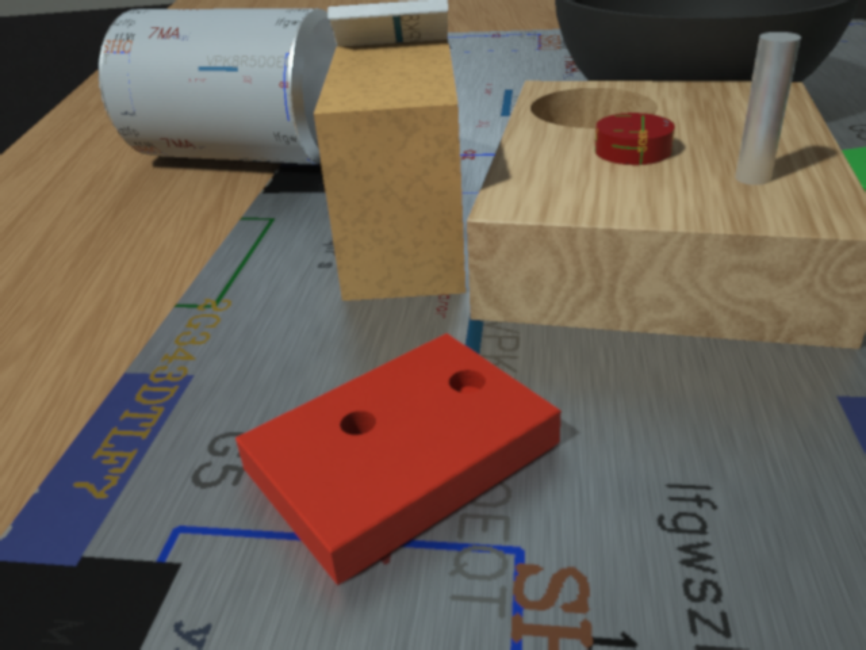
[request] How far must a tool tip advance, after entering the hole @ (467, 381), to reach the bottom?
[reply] 0.6 centimetres
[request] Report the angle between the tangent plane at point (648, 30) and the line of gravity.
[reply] 7°
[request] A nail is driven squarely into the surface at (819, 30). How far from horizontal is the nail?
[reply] 9°
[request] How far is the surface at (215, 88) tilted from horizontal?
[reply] 74°
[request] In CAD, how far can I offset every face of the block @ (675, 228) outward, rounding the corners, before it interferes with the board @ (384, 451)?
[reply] 2.6 centimetres
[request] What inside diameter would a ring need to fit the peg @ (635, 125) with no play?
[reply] 2.8 centimetres
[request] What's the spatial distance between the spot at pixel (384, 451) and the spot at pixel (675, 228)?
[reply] 11.2 centimetres
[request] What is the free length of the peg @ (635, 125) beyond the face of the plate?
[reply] 1.0 centimetres
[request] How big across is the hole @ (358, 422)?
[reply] 1.0 centimetres
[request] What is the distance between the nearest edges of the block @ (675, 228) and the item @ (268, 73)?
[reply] 9.5 centimetres
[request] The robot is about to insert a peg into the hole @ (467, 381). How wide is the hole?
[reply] 1.1 centimetres
